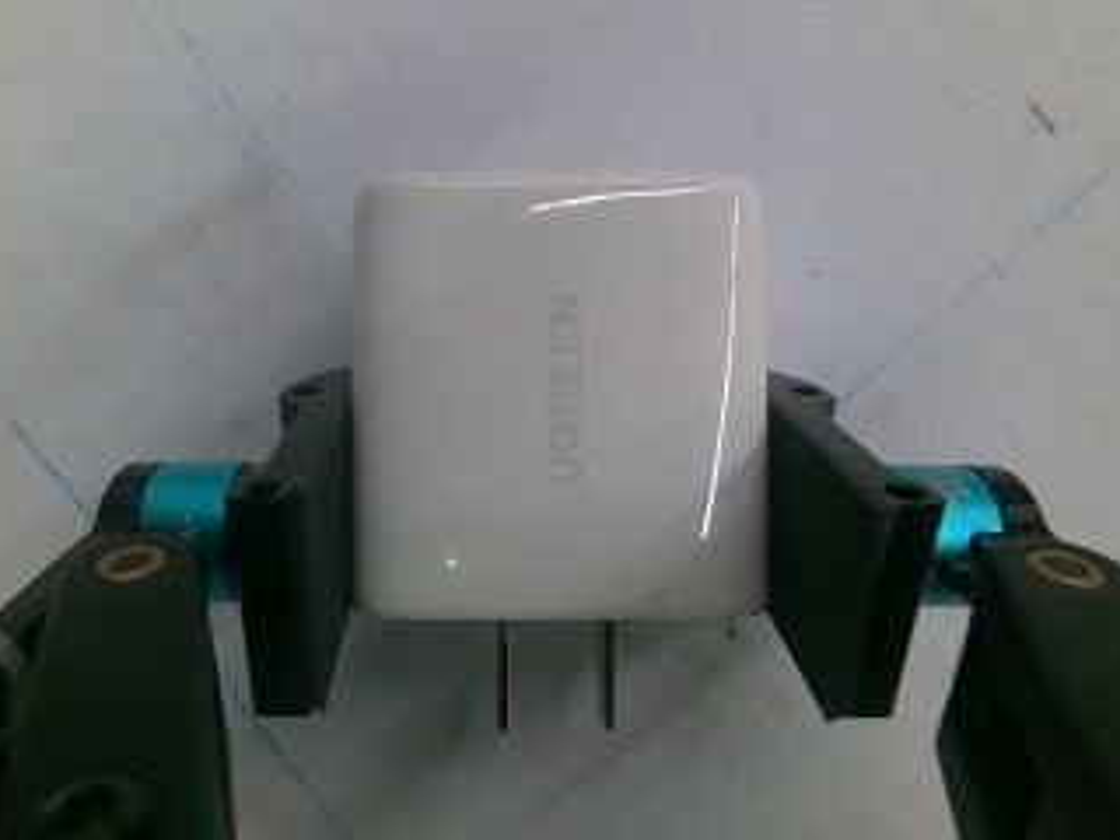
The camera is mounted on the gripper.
Does the white charger near (x=558, y=372) measure wider than 3 cm across? Answer yes or no.
yes

